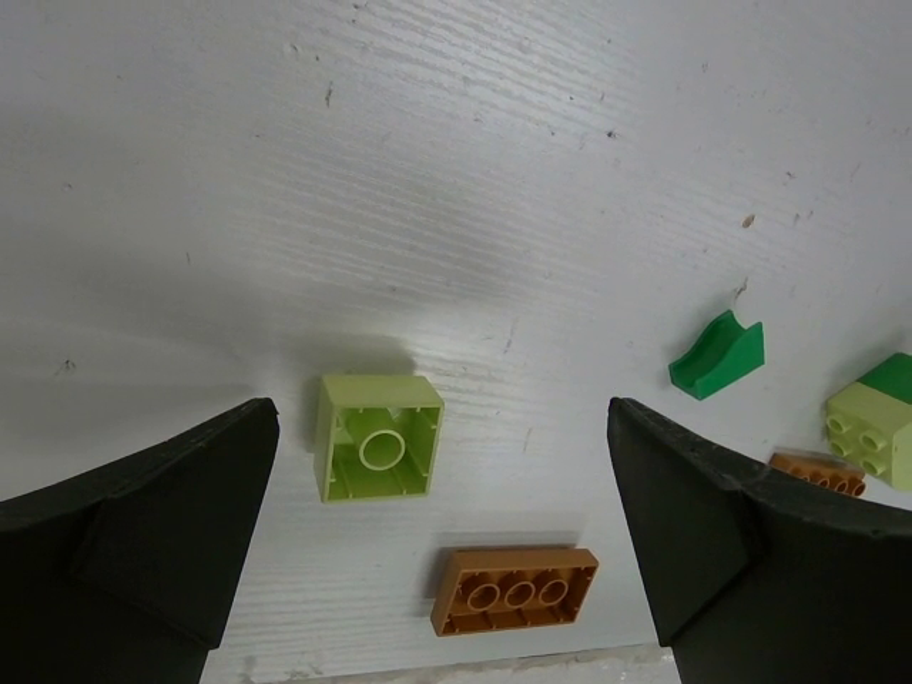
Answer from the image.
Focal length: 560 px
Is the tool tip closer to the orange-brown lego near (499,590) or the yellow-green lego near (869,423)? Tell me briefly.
Nearer: the orange-brown lego
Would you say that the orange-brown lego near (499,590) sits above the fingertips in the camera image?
No
